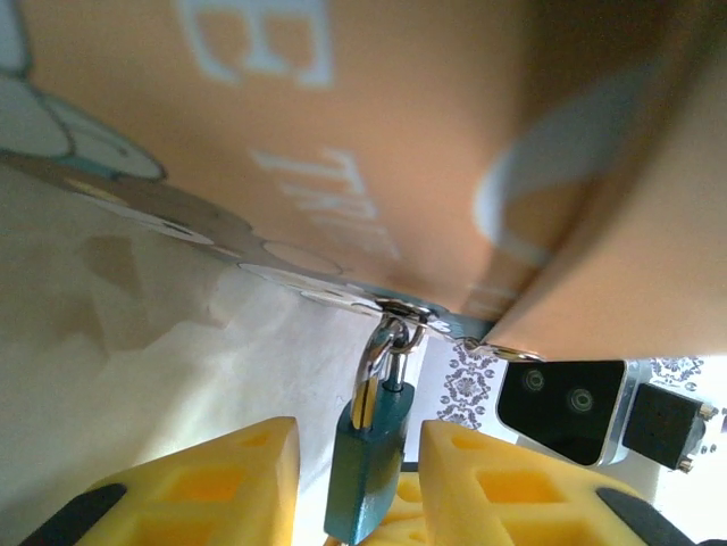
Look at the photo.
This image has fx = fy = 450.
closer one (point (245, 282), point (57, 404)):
Point (57, 404).
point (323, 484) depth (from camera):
9.4 inches.
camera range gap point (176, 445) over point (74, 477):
1.0 inches.
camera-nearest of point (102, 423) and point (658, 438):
Point (102, 423).
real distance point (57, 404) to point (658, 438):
6.4 inches.
